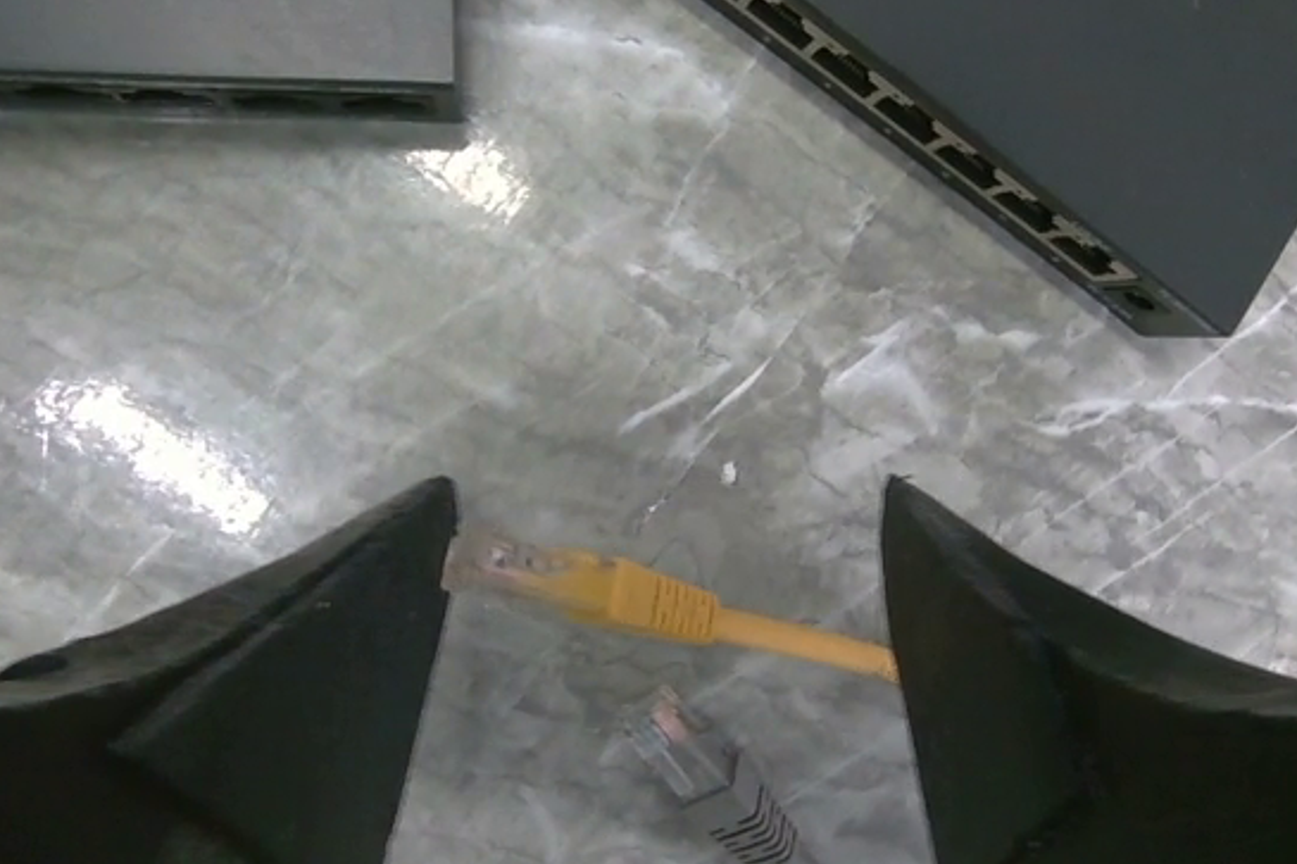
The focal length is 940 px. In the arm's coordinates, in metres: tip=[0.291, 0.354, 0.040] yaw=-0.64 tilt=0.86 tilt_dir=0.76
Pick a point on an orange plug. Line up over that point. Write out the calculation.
Orange plug: pixel (584, 589)
Going straight down, the gripper lands at: (640, 483)
Gap right in the image ≈ -0.012 m
Gap up in the image ≈ -0.016 m
Image right, in the arm's axes = (cos(yaw), sin(yaw)) = (cos(-0.64), sin(-0.64)) = (0.802, -0.597)
Image up, in the arm's axes = (-sin(yaw), cos(yaw)) = (0.597, 0.802)
Move = gap right × image right + gap up × image up = -0.012 × (0.802, -0.597) + (-0.016) × (0.597, 0.802) = (-0.019, -0.006) m
New position = tip + move = (0.291, 0.354) + (-0.019, -0.006) = (0.272, 0.348) m
Distance to move = √((-0.019)² + (-0.006)²) = 0.01992 m
Lined up already (within 0.02 m)? 0.01992 < 0.02, so yes
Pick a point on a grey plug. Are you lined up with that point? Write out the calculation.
Grey plug: pixel (715, 777)
Going straight down, the gripper lands at: (640, 483)
Gap right in the image ≈ 0.014 m
Gap up in the image ≈ -0.058 m
Image right, in the arm's axes = (cos(yaw), sin(yaw)) = (cos(-0.64), sin(-0.64)) = (0.802, -0.597)
Image up, in the arm's axes = (-sin(yaw), cos(yaw)) = (0.597, 0.802)
Move = gap right × image right + gap up × image up = 0.014 × (0.802, -0.597) + (-0.058) × (0.597, 0.802) = (-0.023, -0.055) m
New position = tip + move = (0.291, 0.354) + (-0.023, -0.055) = (0.268, 0.299) m
Distance to move = √((-0.023)² + (-0.055)²) = 0.060 m
Lined up (within 0.02 m)? 0.060 ≥ 0.02, so no
